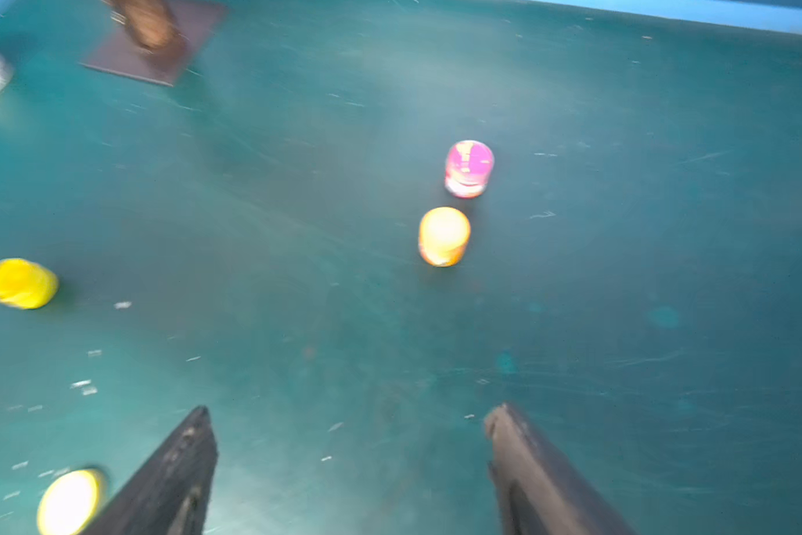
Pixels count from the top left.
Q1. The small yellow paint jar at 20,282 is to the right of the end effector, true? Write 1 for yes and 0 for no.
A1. 0

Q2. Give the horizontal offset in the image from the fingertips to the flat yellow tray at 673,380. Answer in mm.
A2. no flat yellow tray visible

